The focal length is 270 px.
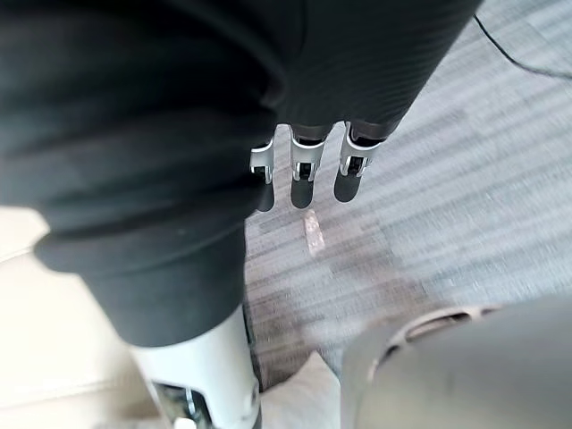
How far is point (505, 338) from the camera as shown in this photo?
94mm

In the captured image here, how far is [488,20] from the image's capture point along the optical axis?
0.57 metres

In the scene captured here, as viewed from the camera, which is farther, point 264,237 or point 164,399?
point 264,237

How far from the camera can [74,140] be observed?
0.04 m

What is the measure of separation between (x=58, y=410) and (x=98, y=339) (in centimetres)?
7.8

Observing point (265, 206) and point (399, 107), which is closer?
point (399, 107)

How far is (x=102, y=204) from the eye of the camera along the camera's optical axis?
0.05 meters

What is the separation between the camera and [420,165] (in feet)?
1.80

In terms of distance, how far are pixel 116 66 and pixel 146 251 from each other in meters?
0.03

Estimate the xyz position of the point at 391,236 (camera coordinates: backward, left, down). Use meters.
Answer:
(-0.538, -0.221, 0.021)

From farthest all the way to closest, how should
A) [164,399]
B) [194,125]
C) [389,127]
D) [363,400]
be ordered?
[363,400] > [389,127] > [164,399] > [194,125]

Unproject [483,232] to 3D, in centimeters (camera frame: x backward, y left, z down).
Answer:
(-47.6, -35.9, 1.2)

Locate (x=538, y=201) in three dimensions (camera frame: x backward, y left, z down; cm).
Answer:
(-45.5, -43.8, -4.1)

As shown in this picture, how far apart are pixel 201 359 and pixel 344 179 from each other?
126 millimetres

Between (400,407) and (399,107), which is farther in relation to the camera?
(400,407)

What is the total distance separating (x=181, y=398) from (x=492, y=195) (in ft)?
1.93

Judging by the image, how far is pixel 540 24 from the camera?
521 millimetres

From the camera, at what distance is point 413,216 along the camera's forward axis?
0.53 metres

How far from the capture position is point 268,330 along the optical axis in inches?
23.33

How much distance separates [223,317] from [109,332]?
14.27 inches

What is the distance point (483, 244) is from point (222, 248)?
550mm

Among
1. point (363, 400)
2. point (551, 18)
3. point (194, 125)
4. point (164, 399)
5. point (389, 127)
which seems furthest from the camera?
point (551, 18)

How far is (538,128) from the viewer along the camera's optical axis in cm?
48.2
